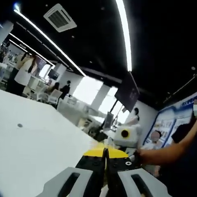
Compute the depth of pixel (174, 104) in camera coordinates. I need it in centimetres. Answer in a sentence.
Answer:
From the viewpoint of this photo, pixel (174, 104) is 213.1 cm away.
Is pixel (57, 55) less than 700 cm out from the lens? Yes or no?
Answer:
Yes.
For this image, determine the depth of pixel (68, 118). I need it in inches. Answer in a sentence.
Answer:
Measured from the camera, pixel (68, 118) is 45.5 in away.
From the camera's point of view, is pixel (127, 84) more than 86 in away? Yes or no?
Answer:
No.
